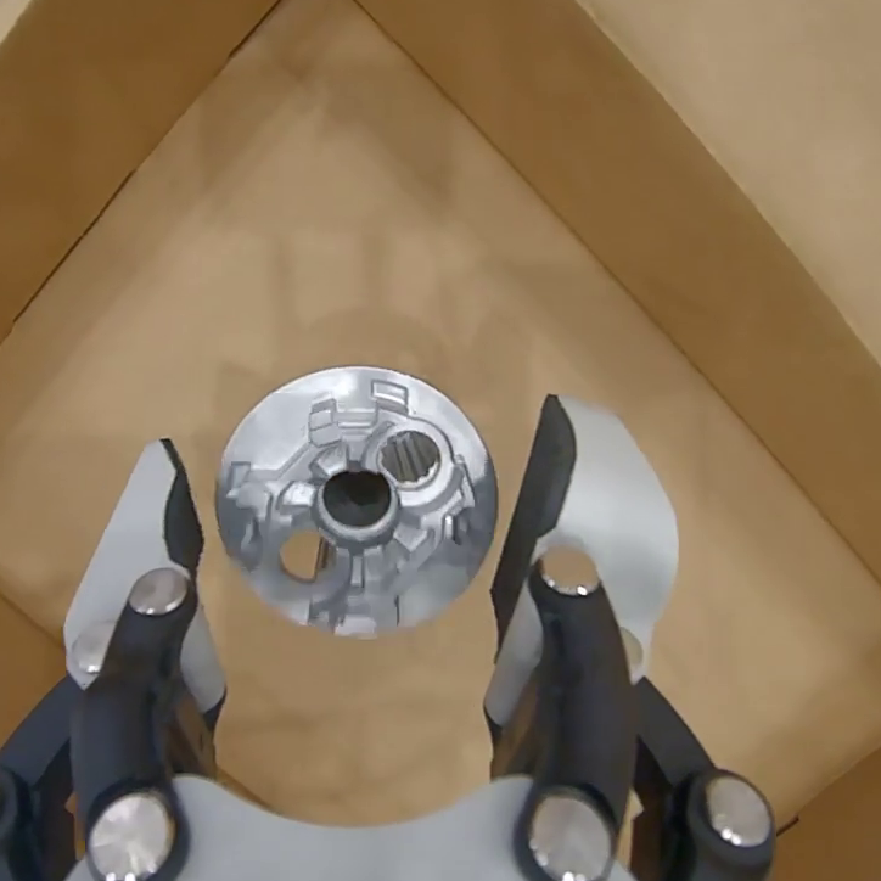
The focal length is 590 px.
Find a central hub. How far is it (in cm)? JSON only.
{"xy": [354, 511], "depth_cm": 11.3}
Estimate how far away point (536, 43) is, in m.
0.104
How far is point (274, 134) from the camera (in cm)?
15.9
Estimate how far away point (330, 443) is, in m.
0.112
